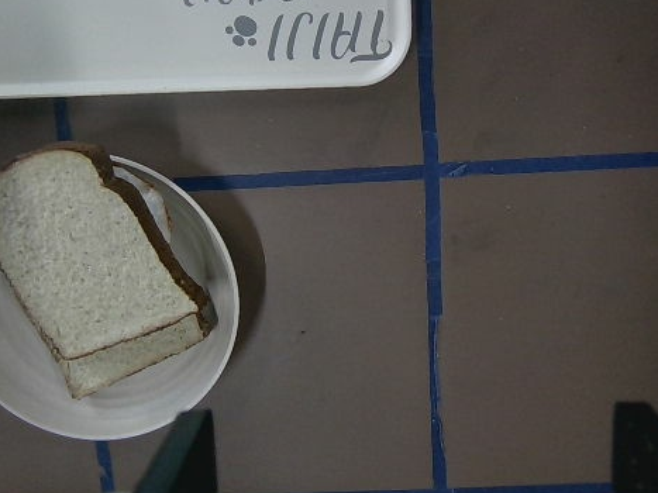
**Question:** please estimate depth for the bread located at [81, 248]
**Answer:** 0.42 m.

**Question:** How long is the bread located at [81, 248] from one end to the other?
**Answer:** 0.16 m.

